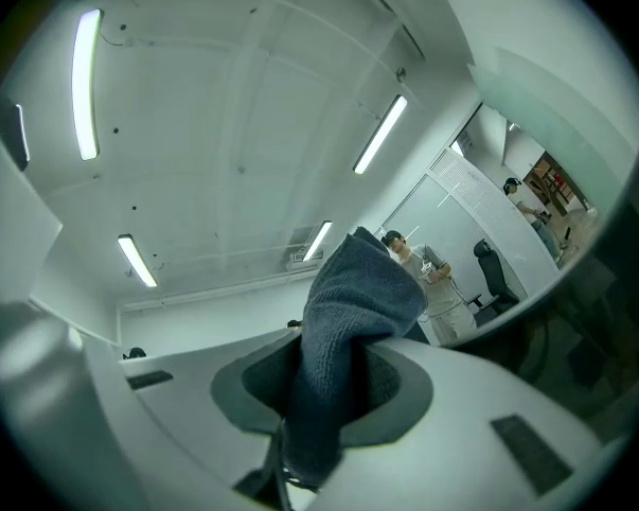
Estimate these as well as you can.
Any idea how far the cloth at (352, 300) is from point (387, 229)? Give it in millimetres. Just about 2934 millimetres.
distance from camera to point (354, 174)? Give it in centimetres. That's 308.7 centimetres.
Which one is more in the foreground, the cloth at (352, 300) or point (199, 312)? Closer: the cloth at (352, 300)
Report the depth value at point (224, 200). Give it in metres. 2.210 metres, roughly.
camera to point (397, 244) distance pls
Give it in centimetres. 145.6 centimetres.
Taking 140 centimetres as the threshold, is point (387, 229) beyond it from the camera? yes
